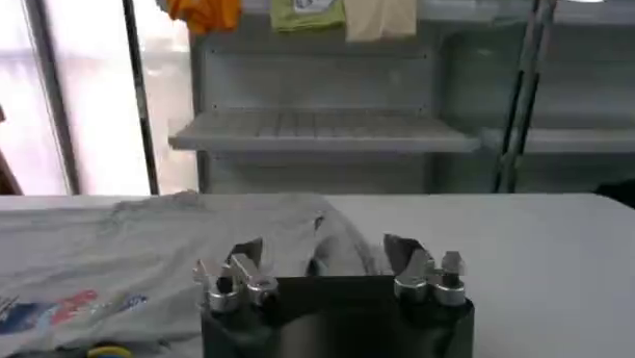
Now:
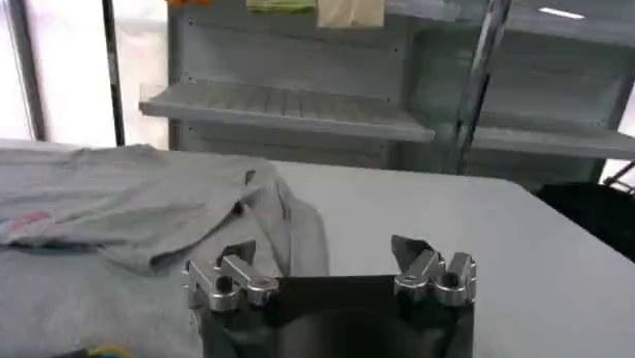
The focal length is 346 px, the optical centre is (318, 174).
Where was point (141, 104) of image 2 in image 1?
[170, 140]
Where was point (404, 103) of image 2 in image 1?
[437, 111]
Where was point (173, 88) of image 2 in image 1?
[199, 120]
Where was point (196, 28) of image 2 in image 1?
[220, 56]
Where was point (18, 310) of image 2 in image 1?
out of view
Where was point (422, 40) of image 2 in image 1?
[453, 44]
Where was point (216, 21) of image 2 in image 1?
[238, 47]
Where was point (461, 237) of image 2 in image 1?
[582, 280]
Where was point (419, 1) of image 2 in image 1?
[452, 4]
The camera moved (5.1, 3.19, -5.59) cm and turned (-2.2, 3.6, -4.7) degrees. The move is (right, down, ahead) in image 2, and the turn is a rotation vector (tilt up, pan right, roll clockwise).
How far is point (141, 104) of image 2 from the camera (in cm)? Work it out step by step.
In image 1: (170, 140)
Lens distortion: small
Corrected for the turn = (170, 140) rotated by (2.2, -3.6, 4.7) degrees = (147, 112)
Parallax in y = 112 - 104 = 8 px, too small to triangulate
Estimated depth: about 100.2 cm
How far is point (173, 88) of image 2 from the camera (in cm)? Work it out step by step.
In image 1: (199, 120)
Lens distortion: small
Corrected for the turn = (199, 120) rotated by (2.2, -3.6, 4.7) degrees = (179, 94)
Parallax in x = 179 - 173 = 6 px, too small to triangulate
Estimated depth: about 118.8 cm
